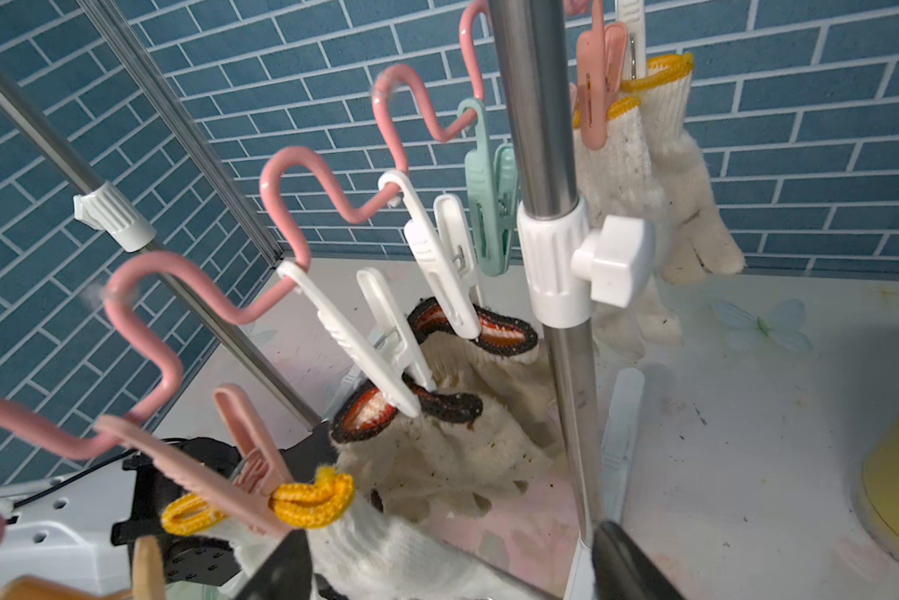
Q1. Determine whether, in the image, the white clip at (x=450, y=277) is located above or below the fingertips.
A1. Above

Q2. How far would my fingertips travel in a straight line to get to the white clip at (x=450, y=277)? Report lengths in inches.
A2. About 4.6 in

